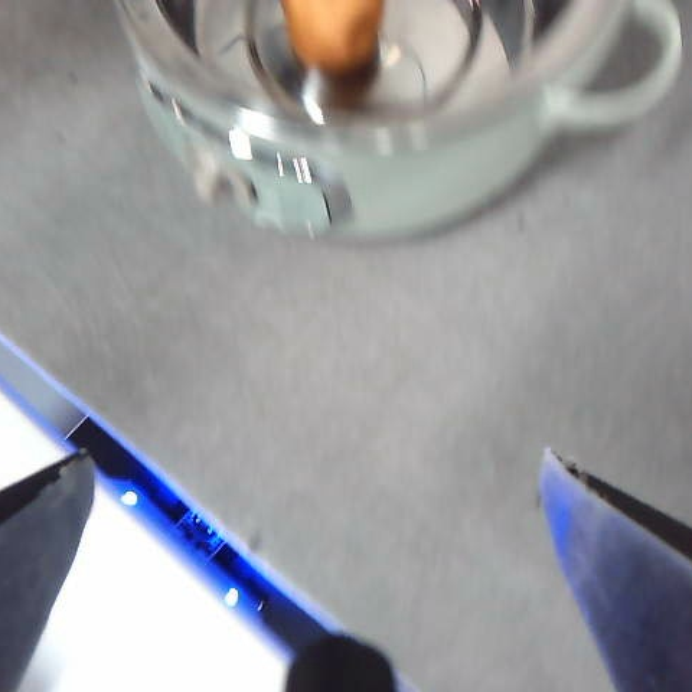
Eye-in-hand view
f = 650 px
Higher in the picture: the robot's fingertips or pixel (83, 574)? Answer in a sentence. In the picture, the robot's fingertips appear higher than pixel (83, 574).
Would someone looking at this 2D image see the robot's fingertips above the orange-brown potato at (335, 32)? No.
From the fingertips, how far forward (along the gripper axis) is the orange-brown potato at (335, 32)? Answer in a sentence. The forward distance from the fingertips along the approach axis to the orange-brown potato at (335, 32) is 25 centimetres.
